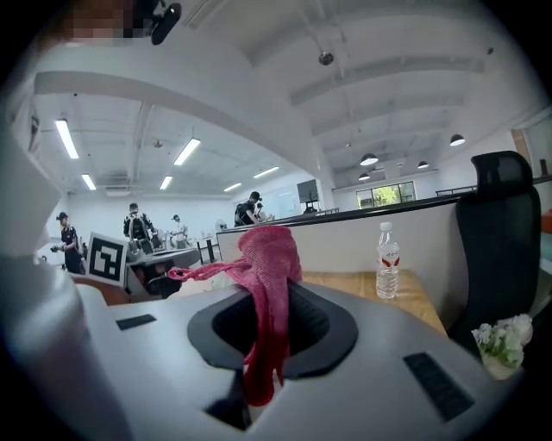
Is it the pink cloth at pixel (x=268, y=258) or the spot at (x=210, y=183) that's closer to the camera? Answer: the pink cloth at pixel (x=268, y=258)
Can you estimate how far the pink cloth at pixel (x=268, y=258) is from the spot at (x=173, y=147)? Answer: 4.53 meters
checking depth order, the spot at (x=246, y=159) or the spot at (x=173, y=147) nearer the camera? Answer: the spot at (x=173, y=147)
In this photo, does the spot at (x=159, y=198) lie less than 3 meters from the point the shot was taken from? (Y/N) Answer: N
Is the spot at (x=166, y=166) nearer the camera than the spot at (x=177, y=178) is? (Y/N) Answer: Y
Taking 3 meters as the threshold, is the spot at (x=353, y=183) beyond it from the camera? (Y/N) Answer: Y
